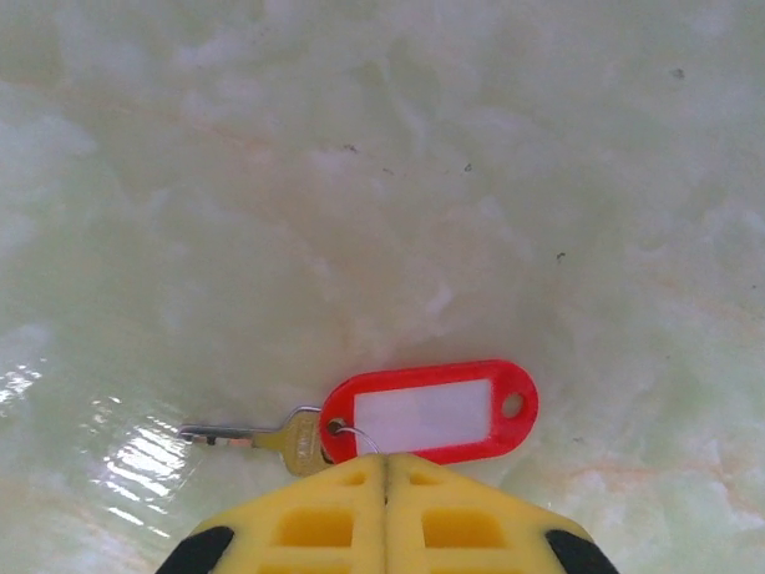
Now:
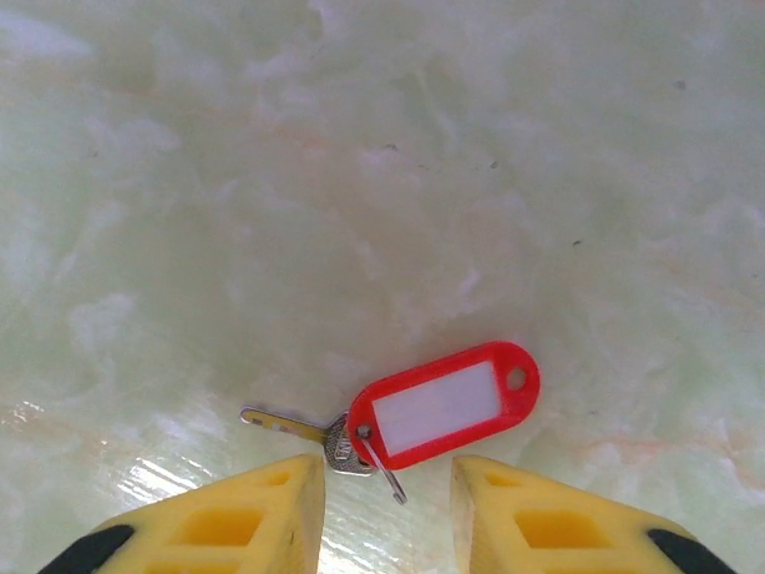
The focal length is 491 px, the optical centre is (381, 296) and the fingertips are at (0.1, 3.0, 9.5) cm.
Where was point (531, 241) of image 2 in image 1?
[510, 254]
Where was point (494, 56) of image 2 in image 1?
[467, 41]
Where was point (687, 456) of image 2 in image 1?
[676, 481]
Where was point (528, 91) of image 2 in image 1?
[508, 82]
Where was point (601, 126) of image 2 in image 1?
[589, 122]
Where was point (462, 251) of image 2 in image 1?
[432, 266]
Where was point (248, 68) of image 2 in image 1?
[176, 54]
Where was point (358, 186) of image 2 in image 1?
[311, 194]
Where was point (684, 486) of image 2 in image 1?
[673, 512]
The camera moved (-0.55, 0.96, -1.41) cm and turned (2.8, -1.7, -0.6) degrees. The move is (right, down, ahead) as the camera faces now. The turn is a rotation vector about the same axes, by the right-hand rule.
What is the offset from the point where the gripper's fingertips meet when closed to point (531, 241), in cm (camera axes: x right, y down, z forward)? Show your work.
In image 1: (510, 254)
Lens distortion: small
Without the rotation = (510, 254) rotated by (-2.8, 1.7, 0.6) degrees = (526, 279)
Shift in y = 279 - 241 = 38 px
Pixels from centre = 279 - 296 = -17 px
Depth = (focal length * move down - pixels from centre * move ahead) / shift = (491 * 0.96 - (-17) * (-1.41)) / 38 = (471.36 - 23.97) / 38 = 447.39 / 38 = 11.8 cm
Right of the camera = (x - centre x) * depth / focal length = (531 - 381) * 11.8 / 491 = 3.6 cm
Down from the camera = (y - centre y) * depth / focal length = (241 - 296) * 11.8 / 491 = -1.3 cm
From the fingertips = (right, down, depth) - fingertips = (3.6, -1.3, 11.8) - (0.1, 3.0, 9.5) = (3.5, -4.3, 2.3) cm
Between the fingers? no
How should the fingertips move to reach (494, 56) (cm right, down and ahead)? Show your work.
In image 1: (467, 41)
Lens distortion: small
Without the rotation = (467, 41) rotated by (-2.8, 1.7, 0.6) degrees = (482, 70)
Shift in y = 70 - 56 = 14 px
Pixels from centre = 70 - 296 = -226 px
Depth = (focal length * move down - pixels from centre * move ahead) / shift = (491 * 0.96 - (-226) * (-1.41)) / 14 = (471.36 - 318.66) / 14 = 152.7 / 14 = 10.9 cm
Right of the camera = (x - centre x) * depth / focal length = (494 - 381) * 10.9 / 491 = 2.5 cm
Down from the camera = (y - centre y) * depth / focal length = (56 - 296) * 10.9 / 491 = -5.3 cm
From the fingertips = (right, down, depth) - fingertips = (2.5, -5.3, 10.9) - (0.1, 3.0, 9.5) = (2.4, -8.3, 1.4) cm
Between the fingers? no
